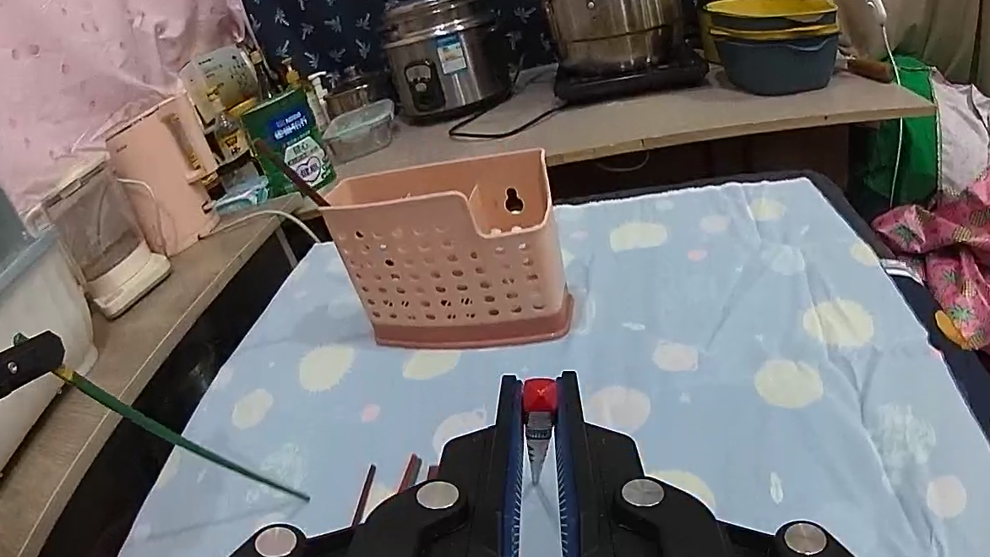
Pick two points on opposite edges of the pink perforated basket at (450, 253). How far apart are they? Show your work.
Physical size ≈ 16.0 cm
Edge pixels: (431, 164), (462, 347)
Apparent size = √((462 - 431)² + (347 - 164)²) = 186 px
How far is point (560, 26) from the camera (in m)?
0.876
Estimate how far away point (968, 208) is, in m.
0.677
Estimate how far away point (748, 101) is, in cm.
77.3
